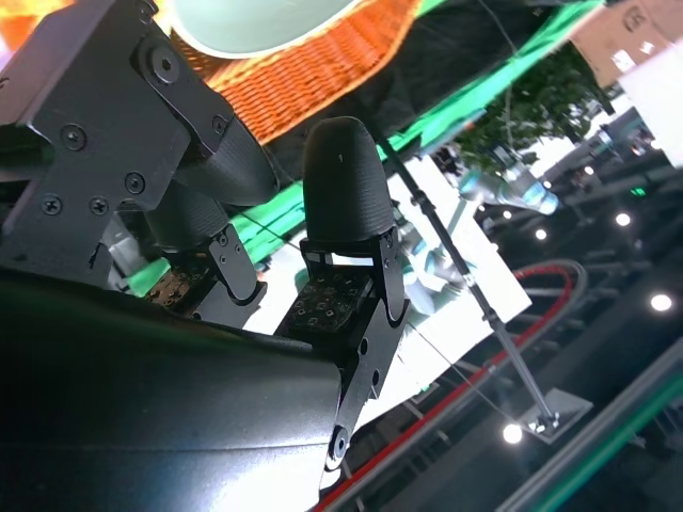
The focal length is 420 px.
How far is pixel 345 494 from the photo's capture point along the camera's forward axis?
3798 millimetres

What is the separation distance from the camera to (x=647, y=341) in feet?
9.802

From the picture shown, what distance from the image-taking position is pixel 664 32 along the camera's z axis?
173.4 cm

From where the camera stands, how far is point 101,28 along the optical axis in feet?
0.204

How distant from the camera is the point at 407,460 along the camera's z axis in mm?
3864

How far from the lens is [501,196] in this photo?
1483 mm

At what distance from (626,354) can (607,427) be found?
29.19 inches

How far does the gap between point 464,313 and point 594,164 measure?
11.799ft

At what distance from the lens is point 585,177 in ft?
15.077

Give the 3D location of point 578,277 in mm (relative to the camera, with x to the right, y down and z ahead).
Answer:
(2381, 237, 4220)

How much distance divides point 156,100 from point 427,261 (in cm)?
186.6

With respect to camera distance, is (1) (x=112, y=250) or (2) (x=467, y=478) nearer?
(1) (x=112, y=250)

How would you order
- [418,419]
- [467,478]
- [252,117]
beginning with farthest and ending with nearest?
[418,419], [467,478], [252,117]

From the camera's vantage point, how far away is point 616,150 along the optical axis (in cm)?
441.9

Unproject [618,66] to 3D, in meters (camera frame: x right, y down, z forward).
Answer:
(1.280, -0.889, 1.930)

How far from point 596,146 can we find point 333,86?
16.099 ft

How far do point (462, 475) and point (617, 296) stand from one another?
80.78 inches

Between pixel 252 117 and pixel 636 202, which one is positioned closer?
pixel 252 117

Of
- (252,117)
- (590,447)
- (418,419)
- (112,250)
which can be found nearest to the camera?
(252,117)

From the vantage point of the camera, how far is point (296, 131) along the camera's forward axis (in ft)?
3.184

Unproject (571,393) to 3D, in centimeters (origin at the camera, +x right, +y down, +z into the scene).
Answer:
(168.5, 103.9, 307.8)

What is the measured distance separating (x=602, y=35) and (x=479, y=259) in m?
1.178

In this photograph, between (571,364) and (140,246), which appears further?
(571,364)
